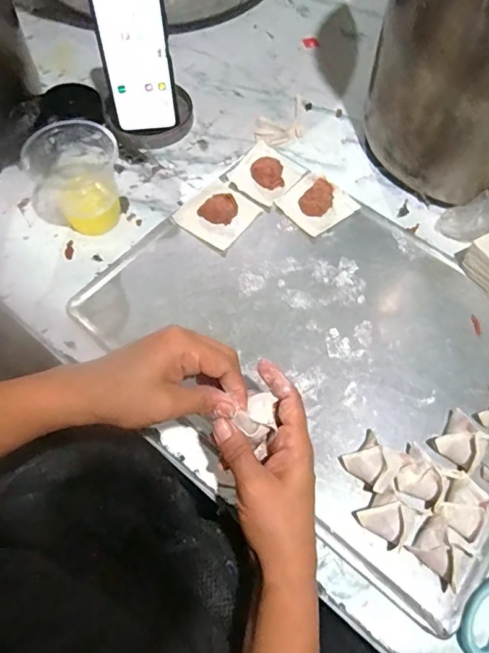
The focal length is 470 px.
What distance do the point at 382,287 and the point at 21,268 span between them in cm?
39.7

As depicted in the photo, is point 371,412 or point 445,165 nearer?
point 371,412

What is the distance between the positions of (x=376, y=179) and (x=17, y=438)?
496mm

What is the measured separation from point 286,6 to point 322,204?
0.503m

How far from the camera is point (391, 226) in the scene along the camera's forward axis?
1.797ft

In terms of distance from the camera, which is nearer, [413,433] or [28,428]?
[28,428]

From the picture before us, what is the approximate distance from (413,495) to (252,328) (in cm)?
21.7

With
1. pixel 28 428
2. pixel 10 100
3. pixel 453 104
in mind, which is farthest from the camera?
pixel 10 100

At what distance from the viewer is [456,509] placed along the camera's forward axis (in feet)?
1.267

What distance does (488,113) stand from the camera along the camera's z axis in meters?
0.467

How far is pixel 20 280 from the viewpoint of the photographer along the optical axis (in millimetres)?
511

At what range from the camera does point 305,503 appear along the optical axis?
319 millimetres

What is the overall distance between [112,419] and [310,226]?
33.4 centimetres

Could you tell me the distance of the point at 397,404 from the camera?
45.2 centimetres

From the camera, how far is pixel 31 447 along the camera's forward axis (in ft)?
1.611

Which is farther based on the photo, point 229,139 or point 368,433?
point 229,139

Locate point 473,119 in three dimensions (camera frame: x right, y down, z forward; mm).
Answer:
(241, -218, 482)

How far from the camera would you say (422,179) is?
0.565 meters

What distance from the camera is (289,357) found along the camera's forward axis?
1.536 feet

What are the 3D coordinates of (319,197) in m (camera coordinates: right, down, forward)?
(0.090, -0.155, 0.554)

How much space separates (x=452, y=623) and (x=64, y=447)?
390 mm

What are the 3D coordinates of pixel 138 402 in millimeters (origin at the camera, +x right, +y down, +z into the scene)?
(-70, 50, 312)

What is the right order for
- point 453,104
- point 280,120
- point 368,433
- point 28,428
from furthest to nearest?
point 280,120, point 453,104, point 368,433, point 28,428
